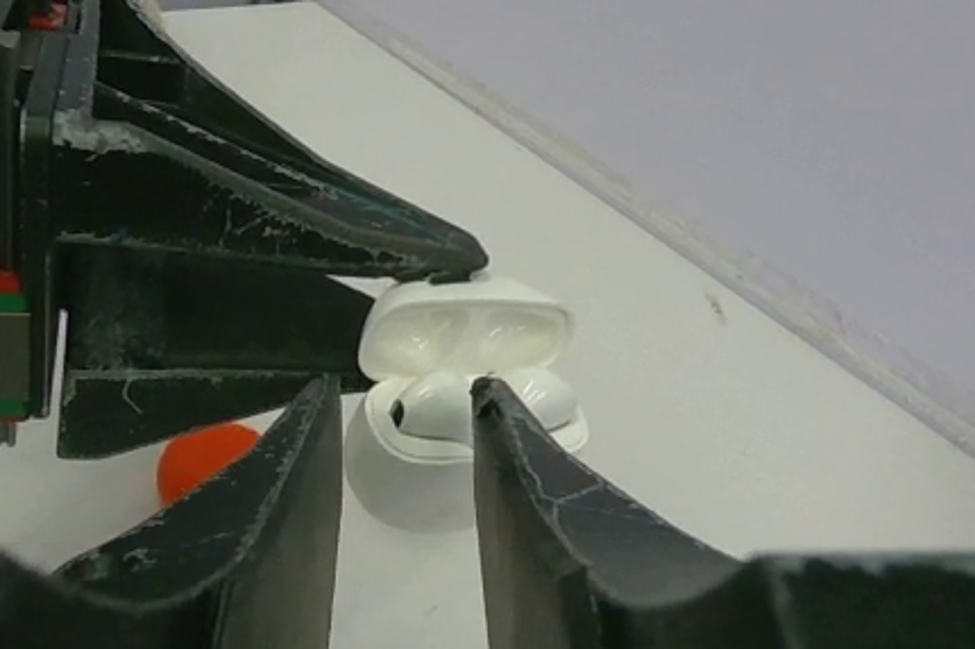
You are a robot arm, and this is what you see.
What is the projected distance from the fingertips to the white charging case @ (479, 341) along the approach direction? 2.1 cm or so.
Would the gripper have to move left or right to meet the white charging case @ (479, 341)? Right, no doubt.
